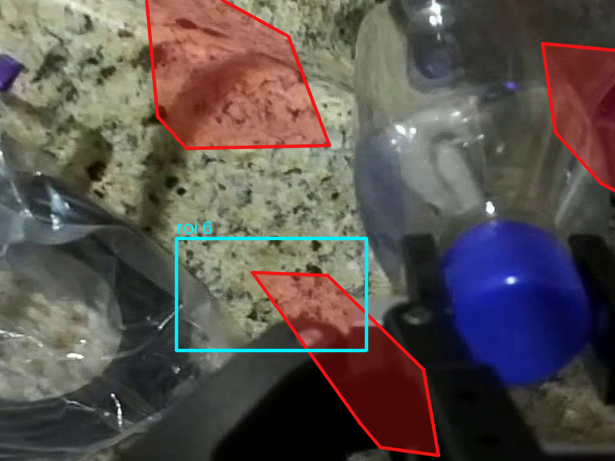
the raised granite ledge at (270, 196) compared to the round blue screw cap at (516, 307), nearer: round blue screw cap
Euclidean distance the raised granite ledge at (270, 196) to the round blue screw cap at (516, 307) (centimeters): 19
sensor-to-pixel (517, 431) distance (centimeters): 9
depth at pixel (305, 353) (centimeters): 12
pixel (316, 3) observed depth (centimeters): 39
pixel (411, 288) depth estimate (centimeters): 14
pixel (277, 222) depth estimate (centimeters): 32
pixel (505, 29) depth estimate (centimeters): 20
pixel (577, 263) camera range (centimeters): 16
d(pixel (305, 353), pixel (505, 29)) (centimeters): 13
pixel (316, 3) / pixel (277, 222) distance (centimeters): 14
